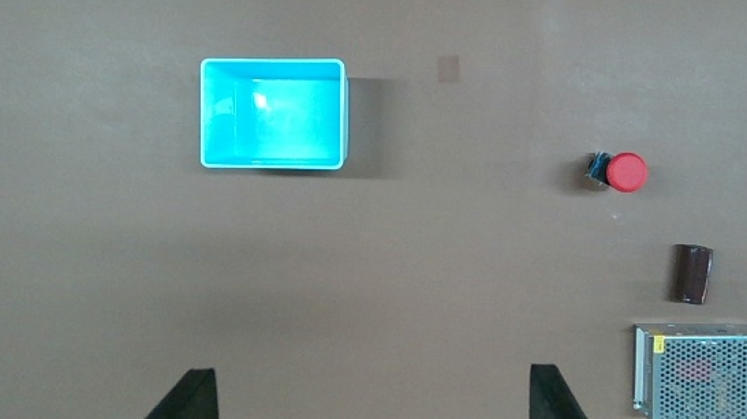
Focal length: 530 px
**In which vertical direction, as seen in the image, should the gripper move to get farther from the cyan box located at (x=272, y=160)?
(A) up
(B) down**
(B) down

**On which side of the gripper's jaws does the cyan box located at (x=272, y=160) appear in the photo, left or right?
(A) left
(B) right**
(A) left

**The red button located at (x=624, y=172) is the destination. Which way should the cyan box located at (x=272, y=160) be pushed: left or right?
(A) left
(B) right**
(B) right

